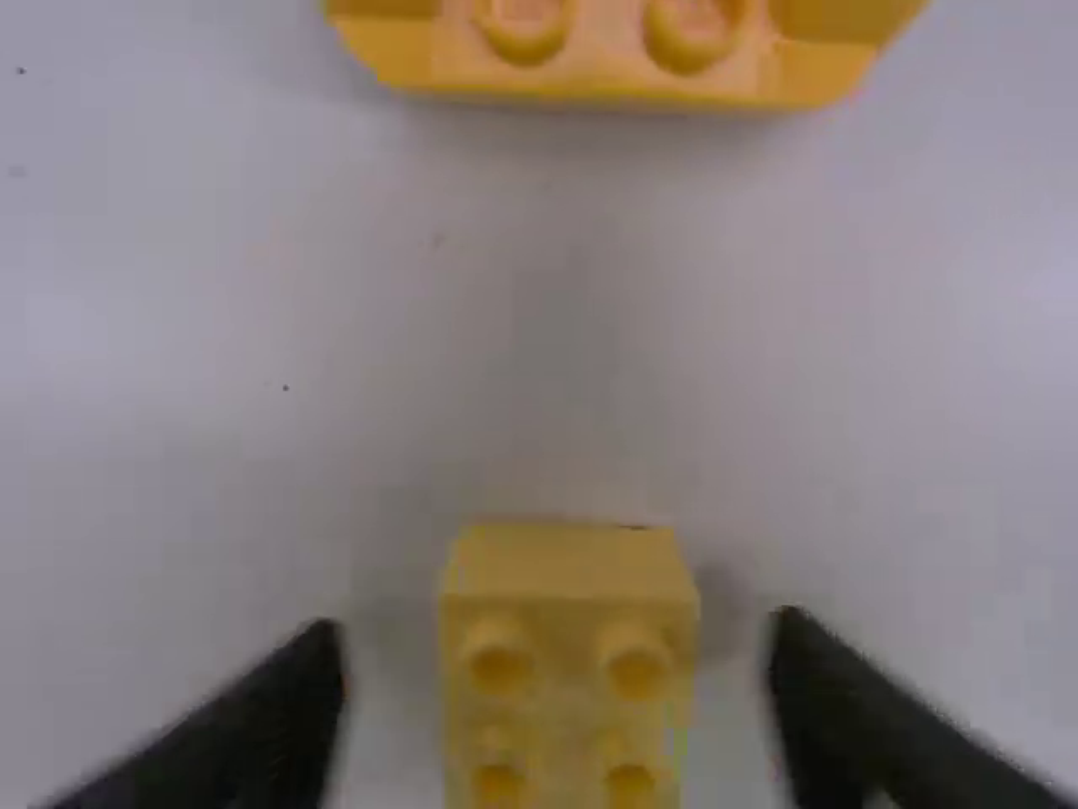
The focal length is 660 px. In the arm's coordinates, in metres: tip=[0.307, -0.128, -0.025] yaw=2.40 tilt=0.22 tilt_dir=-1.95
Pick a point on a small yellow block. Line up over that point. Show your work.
Small yellow block: at (568, 648)
Going straight down, the gripper lands at: (556, 649)
Offset right in the picture ≈ 0.003 m
Offset up in the picture ≈ 0.011 m
Picture right, in the arm's axes = (cos(yaw), sin(yaw)) = (cos(2.40), sin(2.40)) = (-0.737, 0.675)
Picture up, in the arm's axes = (-sin(yaw), cos(yaw)) = (-0.675, -0.737)
Move = offset right × picture right + offset up × picture up = 0.003 × (-0.737, 0.675) + 0.011 × (-0.675, -0.737) = (-0.010, -0.006) m
Target = tip + move = (0.307, -0.128) + (-0.010, -0.006) = (0.297, -0.134) m
Length of the move = √((-0.010)² + (-0.006)²) = 0.012 m
Lined up already (within 0.02 m)? 0.012 < 0.02, so yes
